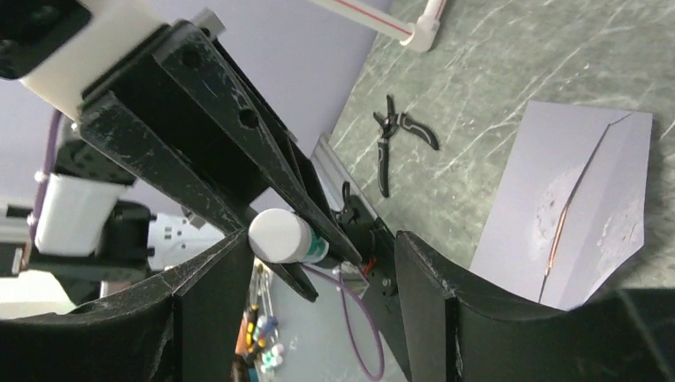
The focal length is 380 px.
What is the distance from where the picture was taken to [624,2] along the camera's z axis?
1.205 ft

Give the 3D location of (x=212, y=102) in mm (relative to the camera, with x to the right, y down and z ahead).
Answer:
(-54, -38, 165)

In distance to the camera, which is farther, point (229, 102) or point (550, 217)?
point (550, 217)

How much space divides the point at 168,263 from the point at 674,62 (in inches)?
22.48

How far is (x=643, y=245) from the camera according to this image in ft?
1.082

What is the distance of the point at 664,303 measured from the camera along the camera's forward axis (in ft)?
0.108

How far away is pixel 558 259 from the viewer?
38.6cm

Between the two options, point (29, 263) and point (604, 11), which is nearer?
point (604, 11)

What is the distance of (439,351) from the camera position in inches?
3.32

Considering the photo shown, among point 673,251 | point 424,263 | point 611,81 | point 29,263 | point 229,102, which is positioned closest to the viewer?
point 424,263

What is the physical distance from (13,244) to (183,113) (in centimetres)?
91.3

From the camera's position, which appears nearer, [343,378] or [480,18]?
[480,18]

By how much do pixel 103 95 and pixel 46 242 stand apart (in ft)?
1.073

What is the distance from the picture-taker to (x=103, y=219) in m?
0.392

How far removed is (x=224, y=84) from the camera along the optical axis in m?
0.165

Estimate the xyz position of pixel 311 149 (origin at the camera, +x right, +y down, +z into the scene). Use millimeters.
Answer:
(-57, -92, 861)

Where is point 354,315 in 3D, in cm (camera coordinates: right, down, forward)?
(2.9, 21.3, 66.0)

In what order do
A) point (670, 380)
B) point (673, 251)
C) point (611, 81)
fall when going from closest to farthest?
point (670, 380), point (673, 251), point (611, 81)

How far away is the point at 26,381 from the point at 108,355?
11mm

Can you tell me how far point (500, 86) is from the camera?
0.475 meters

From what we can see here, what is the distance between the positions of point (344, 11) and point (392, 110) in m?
0.193

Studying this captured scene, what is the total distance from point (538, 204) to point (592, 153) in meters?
0.073

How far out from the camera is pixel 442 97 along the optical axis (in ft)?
1.822
